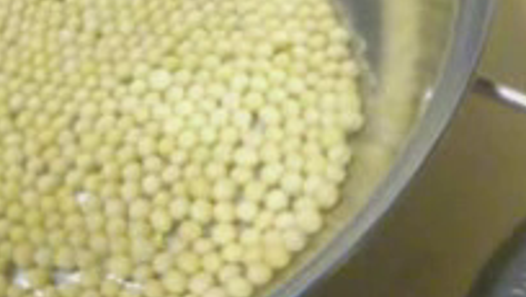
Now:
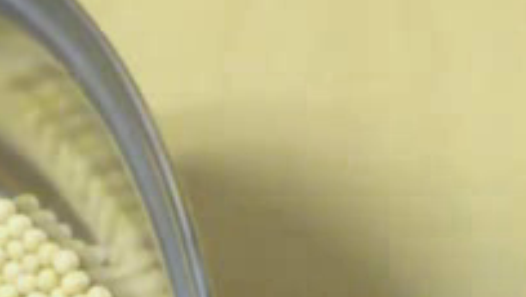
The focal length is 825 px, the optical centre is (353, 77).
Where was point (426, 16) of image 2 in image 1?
out of view
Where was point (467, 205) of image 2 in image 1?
out of view
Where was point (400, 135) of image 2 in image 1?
out of view
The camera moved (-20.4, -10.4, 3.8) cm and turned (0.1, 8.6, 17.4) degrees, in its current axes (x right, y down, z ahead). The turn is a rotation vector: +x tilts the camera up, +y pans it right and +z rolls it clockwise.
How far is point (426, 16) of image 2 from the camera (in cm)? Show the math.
Match in image 1: out of view, so can't triangulate
Estimated depth ~ 33.6 cm
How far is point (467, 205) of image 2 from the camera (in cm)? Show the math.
Match in image 1: out of view, so can't triangulate
Estimated depth ~ 28.2 cm
